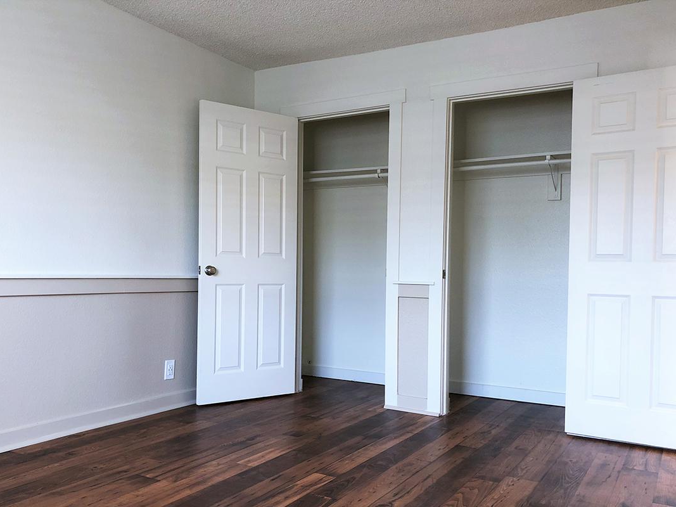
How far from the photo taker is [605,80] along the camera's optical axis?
3.51m

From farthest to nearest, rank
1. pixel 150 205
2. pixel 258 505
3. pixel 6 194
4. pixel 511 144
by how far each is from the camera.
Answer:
pixel 511 144 → pixel 150 205 → pixel 6 194 → pixel 258 505

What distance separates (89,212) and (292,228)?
1.60 metres

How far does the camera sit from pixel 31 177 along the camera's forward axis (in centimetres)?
322

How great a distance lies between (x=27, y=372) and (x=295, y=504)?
1707 mm

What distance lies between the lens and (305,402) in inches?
172

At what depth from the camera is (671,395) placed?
131 inches

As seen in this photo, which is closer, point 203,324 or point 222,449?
point 222,449

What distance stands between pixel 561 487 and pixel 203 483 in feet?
5.23

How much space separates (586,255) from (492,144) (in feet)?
4.94

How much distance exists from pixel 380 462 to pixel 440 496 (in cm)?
49

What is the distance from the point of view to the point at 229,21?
392 cm

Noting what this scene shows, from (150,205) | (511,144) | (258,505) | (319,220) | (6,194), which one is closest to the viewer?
(258,505)

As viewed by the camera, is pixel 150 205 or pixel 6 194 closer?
pixel 6 194

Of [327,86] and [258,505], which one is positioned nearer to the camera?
[258,505]

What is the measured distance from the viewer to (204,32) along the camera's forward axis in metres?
4.11

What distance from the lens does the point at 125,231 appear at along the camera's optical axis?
3.78 metres

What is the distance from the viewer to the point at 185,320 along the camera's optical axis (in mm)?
4227

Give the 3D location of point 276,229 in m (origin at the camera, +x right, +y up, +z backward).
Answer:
(-0.47, 0.18, -4.58)

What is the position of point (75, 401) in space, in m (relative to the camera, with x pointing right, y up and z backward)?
(-1.51, -0.85, -3.46)

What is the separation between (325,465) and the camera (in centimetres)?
295

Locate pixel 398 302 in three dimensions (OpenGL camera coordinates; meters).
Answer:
(0.42, -0.34, -4.25)

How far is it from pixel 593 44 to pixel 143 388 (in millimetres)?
3537
